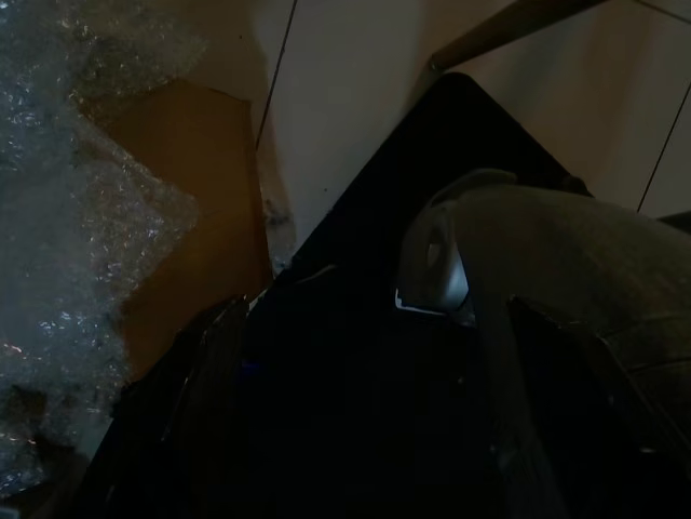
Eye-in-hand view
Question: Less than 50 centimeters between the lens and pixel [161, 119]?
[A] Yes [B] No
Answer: A

